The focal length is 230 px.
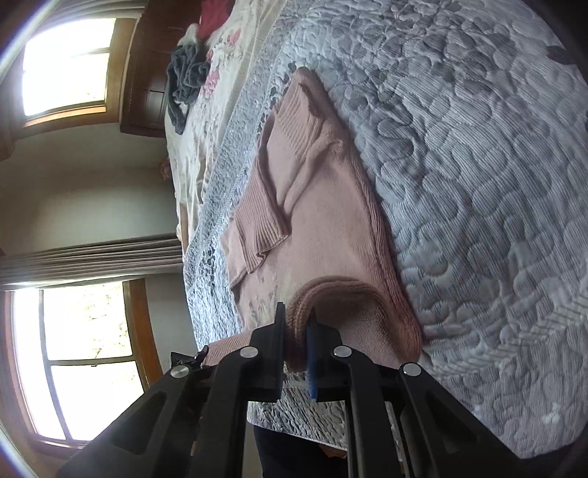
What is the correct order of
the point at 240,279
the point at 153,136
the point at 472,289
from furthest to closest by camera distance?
the point at 153,136 > the point at 240,279 > the point at 472,289

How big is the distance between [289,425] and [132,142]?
238.0 cm

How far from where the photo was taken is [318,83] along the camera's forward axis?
224 mm

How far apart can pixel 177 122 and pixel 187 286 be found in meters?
0.951

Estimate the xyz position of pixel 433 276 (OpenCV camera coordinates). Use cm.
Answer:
(10.4, 1.9, 14.4)

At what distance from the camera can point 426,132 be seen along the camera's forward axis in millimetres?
135

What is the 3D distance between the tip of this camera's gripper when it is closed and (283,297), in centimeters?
21.8

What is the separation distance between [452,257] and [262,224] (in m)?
0.299

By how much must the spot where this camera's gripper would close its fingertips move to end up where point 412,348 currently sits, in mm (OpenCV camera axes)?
(94, 42, 21)

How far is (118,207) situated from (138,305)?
2.983ft

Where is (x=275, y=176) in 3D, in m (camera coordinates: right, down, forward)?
(-0.027, -0.112, 0.329)

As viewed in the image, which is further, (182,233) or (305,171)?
(182,233)

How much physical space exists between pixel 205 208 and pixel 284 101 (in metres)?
0.532

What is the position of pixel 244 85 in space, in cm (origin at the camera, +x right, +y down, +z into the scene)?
(-12.4, -41.3, 44.5)

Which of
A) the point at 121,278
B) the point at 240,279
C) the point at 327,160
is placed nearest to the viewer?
the point at 327,160

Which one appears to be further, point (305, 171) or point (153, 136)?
point (153, 136)

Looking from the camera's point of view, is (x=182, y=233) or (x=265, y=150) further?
(x=182, y=233)

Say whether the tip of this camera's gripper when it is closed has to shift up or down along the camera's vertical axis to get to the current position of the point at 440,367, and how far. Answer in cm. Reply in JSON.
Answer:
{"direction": "down", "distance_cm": 6.2}

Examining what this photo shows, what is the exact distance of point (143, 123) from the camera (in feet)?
4.593

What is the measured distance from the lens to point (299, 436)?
37.7 cm

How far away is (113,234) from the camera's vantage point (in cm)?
141.1

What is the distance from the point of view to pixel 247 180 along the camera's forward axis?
50.4cm

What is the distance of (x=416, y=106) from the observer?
13.5 cm

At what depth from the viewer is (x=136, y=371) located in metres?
1.212

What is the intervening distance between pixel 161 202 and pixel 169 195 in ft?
0.412

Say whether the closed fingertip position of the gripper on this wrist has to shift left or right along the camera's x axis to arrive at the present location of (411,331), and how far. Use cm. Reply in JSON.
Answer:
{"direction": "right", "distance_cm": 9.2}

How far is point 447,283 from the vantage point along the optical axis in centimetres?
13.5
